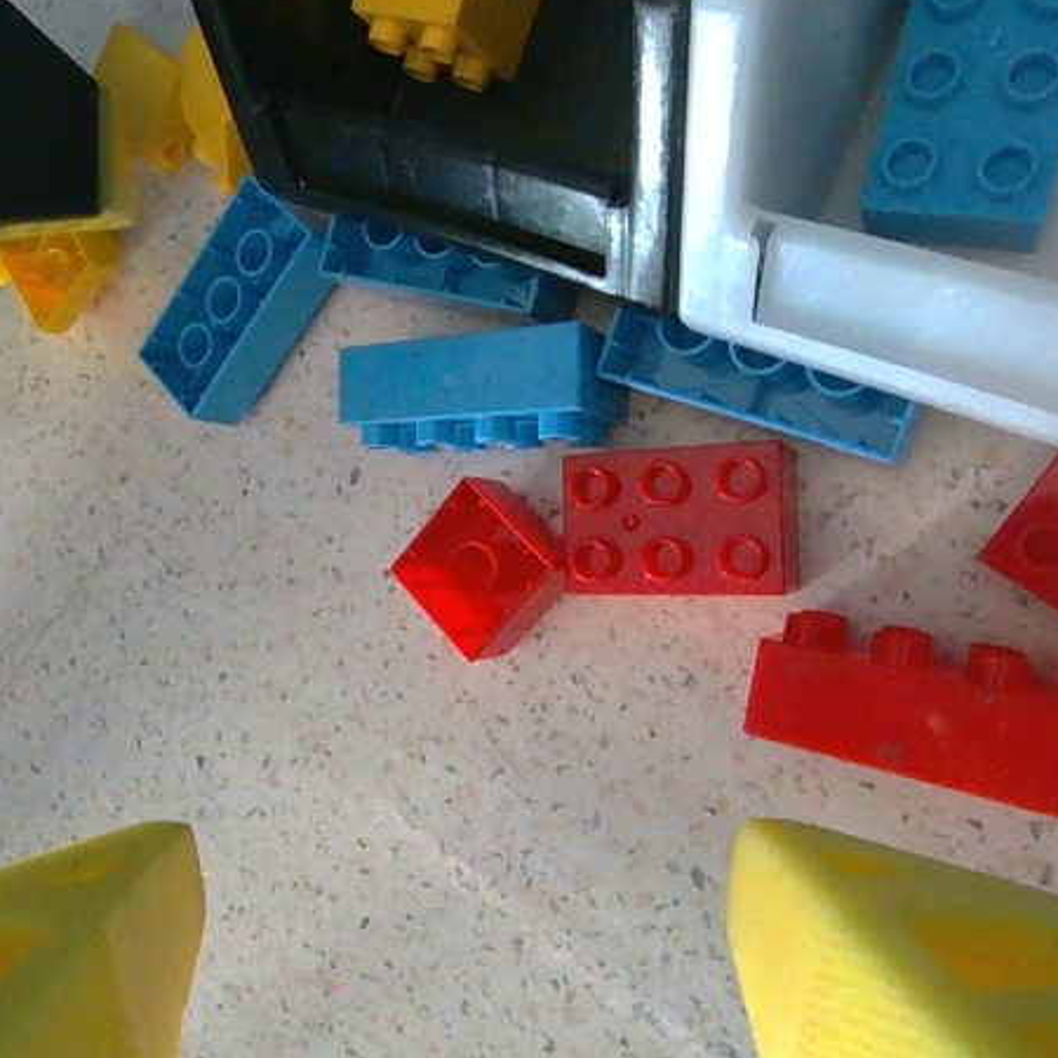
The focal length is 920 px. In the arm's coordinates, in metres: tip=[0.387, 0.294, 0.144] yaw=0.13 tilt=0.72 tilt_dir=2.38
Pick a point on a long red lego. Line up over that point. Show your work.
Long red lego: pixel (951, 708)
Going straight down, the gripper lands at: (739, 715)
Gap right in the picture ≈ 0.042 m
Gap up in the picture ≈ 0.007 m
Picture right, in the arm's axes = (cos(yaw), sin(yaw)) = (cos(0.13), sin(0.13)) = (0.992, 0.130)
Picture up, in the arm's axes = (-sin(yaw), cos(yaw)) = (-0.130, 0.992)
Move = gap right × picture right + gap up × picture up = 0.042 × (0.992, 0.130) + 0.007 × (-0.130, 0.992) = (0.041, 0.012) m
New position = tip + move = (0.387, 0.294) + (0.041, 0.012) = (0.428, 0.306) m
Distance to move = √(0.041² + 0.012²) = 0.043 m
Lined up already (within 0.02 m)? 0.043 ≥ 0.02, so no
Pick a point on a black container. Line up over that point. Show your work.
Black container: pixel (445, 175)
Going straight down, the gripper lands at: (739, 715)
Gap right in the picture ≈ -0.050 m
Gap up in the picture ≈ 0.119 m
Picture right, in the arm's axes = (cos(yaw), sin(yaw)) = (cos(0.13), sin(0.13)) = (0.992, 0.130)
Picture up, in the arm's axes = (-sin(yaw), cos(yaw)) = (-0.130, 0.992)
Move = gap right × picture right + gap up × picture up = -0.050 × (0.992, 0.130) + 0.119 × (-0.130, 0.992) = (-0.065, 0.112) m
New position = tip + move = (0.387, 0.294) + (-0.065, 0.112) = (0.322, 0.406) m
Distance to move = √((-0.065)² + 0.112²) = 0.129 m
Lined up already (within 0.02 m)? 0.129 ≥ 0.02, so no
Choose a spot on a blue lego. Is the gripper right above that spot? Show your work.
Blue lego: pixel (986, 92)
Going straight down, the gripper lands at: (739, 715)
Gap right in the picture ≈ 0.054 m
Gap up in the picture ≈ 0.117 m
Picture right, in the arm's axes = (cos(yaw), sin(yaw)) = (cos(0.13), sin(0.13)) = (0.992, 0.130)
Picture up, in the arm's axes = (-sin(yaw), cos(yaw)) = (-0.130, 0.992)
Move = gap right × picture right + gap up × picture up = 0.054 × (0.992, 0.130) + 0.117 × (-0.130, 0.992) = (0.038, 0.123) m
New position = tip + move = (0.387, 0.294) + (0.038, 0.123) = (0.425, 0.417) m
Distance to move = √(0.038² + 0.123²) = 0.129 m
Lined up (within 0.02 m)? 0.129 ≥ 0.02, so no
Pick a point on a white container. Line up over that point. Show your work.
White container: pixel (915, 330)
Going straight down, the gripper lands at: (739, 715)
Gap right in the picture ≈ 0.041 m
Gap up in the picture ≈ 0.071 m
Picture right, in the arm's axes = (cos(yaw), sin(yaw)) = (cos(0.13), sin(0.13)) = (0.992, 0.130)
Picture up, in the arm's axes = (-sin(yaw), cos(yaw)) = (-0.130, 0.992)
Move = gap right × picture right + gap up × picture up = 0.041 × (0.992, 0.130) + 0.071 × (-0.130, 0.992) = (0.031, 0.076) m
New position = tip + move = (0.387, 0.294) + (0.031, 0.076) = (0.418, 0.370) m
Distance to move = √(0.031² + 0.076²) = 0.082 m
Lined up already (within 0.02 m)? 0.082 ≥ 0.02, so no
